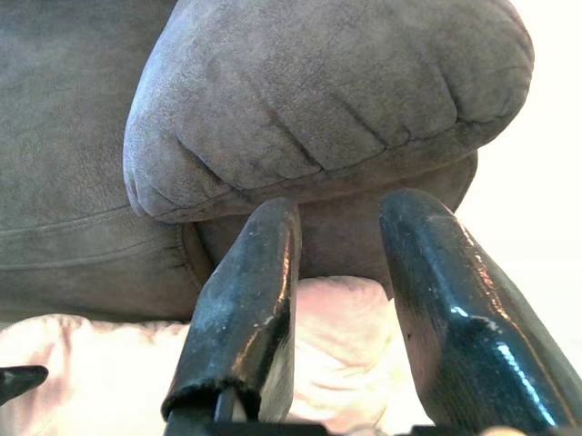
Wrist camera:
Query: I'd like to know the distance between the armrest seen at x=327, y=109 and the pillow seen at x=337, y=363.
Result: about 272 mm
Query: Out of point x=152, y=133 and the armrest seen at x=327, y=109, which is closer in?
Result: the armrest seen at x=327, y=109
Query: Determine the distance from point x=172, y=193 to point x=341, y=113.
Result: about 112 mm
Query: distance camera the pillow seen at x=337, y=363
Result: about 359 mm
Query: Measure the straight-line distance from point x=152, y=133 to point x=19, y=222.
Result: about 188 mm
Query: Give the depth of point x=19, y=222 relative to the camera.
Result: about 312 mm
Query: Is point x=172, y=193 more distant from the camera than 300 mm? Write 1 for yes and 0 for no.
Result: 0
